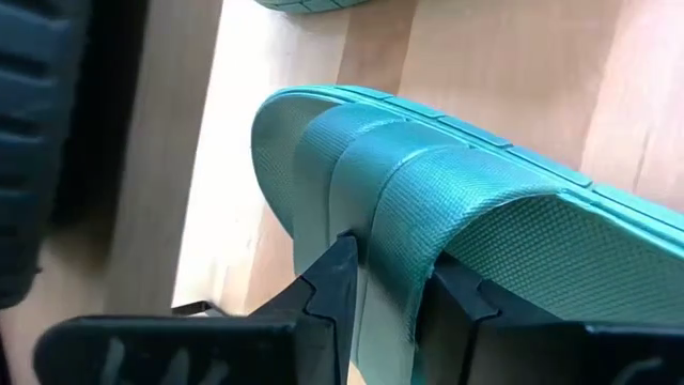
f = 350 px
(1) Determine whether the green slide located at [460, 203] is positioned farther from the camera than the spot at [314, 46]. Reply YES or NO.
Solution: NO
